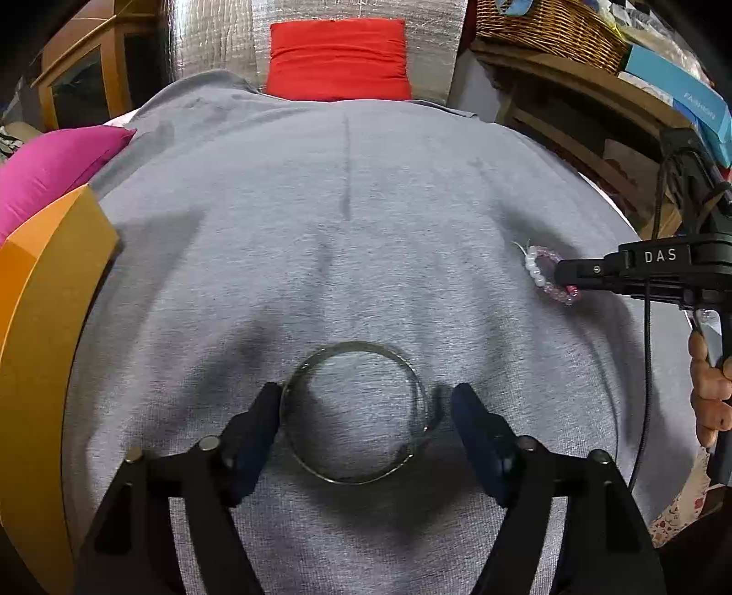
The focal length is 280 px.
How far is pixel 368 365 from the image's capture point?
12.6 cm

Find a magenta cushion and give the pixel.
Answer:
(50, 169)

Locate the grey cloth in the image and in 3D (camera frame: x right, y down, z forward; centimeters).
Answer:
[366, 206], at (0.1, -8.1, 19.9)

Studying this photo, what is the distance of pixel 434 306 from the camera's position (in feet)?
0.487

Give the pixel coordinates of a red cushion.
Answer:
(338, 60)

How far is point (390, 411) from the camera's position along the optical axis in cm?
11.5

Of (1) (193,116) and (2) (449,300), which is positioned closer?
(2) (449,300)

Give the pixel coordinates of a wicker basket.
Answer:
(549, 27)

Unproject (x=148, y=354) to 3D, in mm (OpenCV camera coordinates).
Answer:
(-119, 22, 119)

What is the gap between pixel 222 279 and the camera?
0.154 meters

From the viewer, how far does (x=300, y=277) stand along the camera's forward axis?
0.155 m

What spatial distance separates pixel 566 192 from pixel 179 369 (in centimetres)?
45.8

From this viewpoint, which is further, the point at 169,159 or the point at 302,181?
the point at 169,159

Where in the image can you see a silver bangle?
(357, 412)

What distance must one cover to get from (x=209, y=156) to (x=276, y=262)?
240 millimetres

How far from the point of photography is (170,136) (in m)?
0.327

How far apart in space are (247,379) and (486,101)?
119.8cm

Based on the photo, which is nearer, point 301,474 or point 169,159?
point 301,474

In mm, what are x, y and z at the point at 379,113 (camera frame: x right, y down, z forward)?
(25, -349, 399)

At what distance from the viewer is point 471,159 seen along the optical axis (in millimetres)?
290

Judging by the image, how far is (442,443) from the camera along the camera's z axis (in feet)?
0.354

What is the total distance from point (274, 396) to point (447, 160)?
294 millimetres

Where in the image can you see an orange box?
(41, 320)
